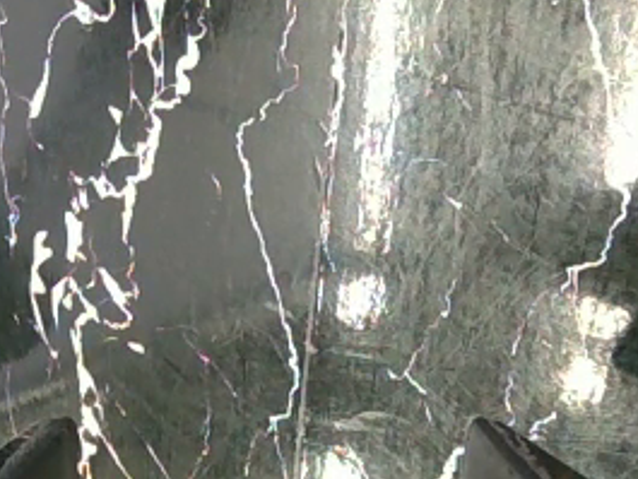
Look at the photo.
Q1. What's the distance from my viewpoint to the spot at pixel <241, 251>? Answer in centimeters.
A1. 21.5 centimeters

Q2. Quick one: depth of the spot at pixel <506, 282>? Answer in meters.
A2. 0.171 meters

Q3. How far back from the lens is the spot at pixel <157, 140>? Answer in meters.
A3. 0.225 meters

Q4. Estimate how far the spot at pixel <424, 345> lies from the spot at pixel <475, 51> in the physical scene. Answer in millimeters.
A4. 57 millimeters

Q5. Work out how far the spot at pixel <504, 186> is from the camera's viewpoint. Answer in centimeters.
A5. 16.7 centimeters

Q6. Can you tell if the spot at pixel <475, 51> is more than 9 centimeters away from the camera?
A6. yes

